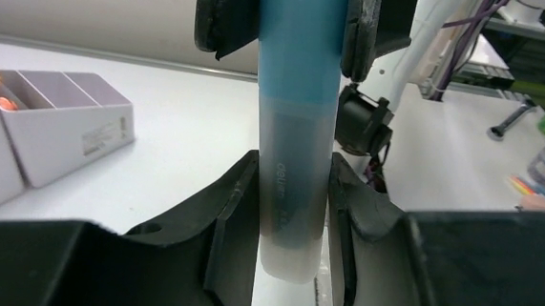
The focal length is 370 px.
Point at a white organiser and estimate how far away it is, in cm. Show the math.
Position in the image: (67, 135)
Edges: (8, 133), (116, 91)
Size in pixels = √((116 − 8)² + (133 − 91)²) = 116 px
True size ≈ 14.9 cm
Depth = focal length × true size / size in pixels = 370 × 14.9 / 116 = 47.5 cm
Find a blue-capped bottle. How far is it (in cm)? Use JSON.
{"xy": [297, 103], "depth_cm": 10.6}
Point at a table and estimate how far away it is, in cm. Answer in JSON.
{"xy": [173, 160], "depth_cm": 54.9}
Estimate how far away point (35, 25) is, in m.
0.722
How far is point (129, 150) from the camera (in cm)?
54.5
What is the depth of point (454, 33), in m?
0.770
